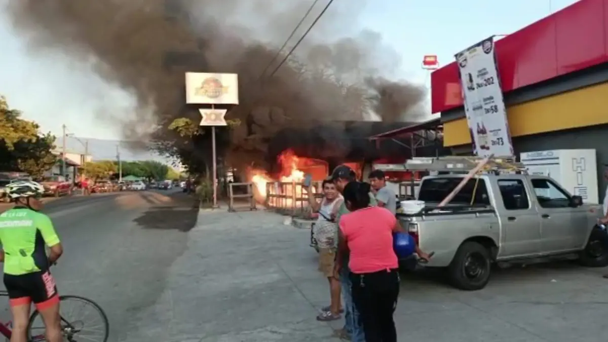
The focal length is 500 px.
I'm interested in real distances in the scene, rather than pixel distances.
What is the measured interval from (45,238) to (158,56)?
23.5 meters

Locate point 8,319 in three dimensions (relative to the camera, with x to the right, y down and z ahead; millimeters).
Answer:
(-3328, 1671, 5586)

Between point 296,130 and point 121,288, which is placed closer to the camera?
point 121,288

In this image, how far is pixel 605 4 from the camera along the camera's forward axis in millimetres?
9805

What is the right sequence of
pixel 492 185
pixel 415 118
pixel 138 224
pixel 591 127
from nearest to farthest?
pixel 492 185
pixel 591 127
pixel 138 224
pixel 415 118

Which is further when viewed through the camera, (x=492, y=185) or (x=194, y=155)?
(x=194, y=155)

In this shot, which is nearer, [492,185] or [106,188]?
[492,185]

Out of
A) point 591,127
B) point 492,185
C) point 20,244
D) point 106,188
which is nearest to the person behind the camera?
point 20,244

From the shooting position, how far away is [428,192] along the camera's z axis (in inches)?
302

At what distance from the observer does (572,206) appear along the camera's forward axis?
7.06m

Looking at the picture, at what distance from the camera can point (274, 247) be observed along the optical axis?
10422mm

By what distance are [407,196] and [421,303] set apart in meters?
3.74

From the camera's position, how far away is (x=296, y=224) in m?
14.0

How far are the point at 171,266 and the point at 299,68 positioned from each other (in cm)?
2002

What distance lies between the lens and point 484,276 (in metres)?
6.35

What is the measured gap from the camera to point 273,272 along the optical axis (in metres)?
7.81

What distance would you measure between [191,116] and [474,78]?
1541 centimetres

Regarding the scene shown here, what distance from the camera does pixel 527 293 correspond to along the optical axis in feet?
19.9

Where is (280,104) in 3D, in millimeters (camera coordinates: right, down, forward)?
(-1238, -3590, 26641)

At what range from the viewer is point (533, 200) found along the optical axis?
6801mm

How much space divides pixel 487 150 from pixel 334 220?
33.2 feet

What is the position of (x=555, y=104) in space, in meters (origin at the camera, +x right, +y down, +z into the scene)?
(5.92, -1.57, 11.67)

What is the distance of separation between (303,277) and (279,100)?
2007cm
